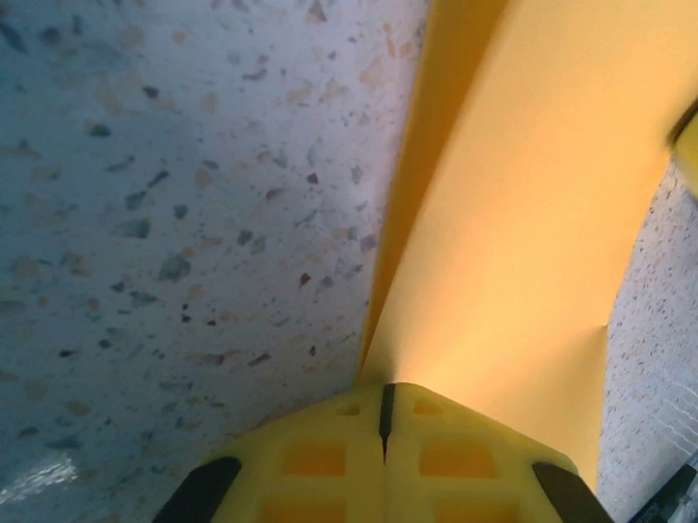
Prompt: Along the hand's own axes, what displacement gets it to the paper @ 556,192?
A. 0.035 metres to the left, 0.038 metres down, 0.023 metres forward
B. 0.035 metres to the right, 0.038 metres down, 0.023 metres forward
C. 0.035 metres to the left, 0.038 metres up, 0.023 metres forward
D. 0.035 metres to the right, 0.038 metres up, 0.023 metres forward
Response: D

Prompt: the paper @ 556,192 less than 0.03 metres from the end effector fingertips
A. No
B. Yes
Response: A

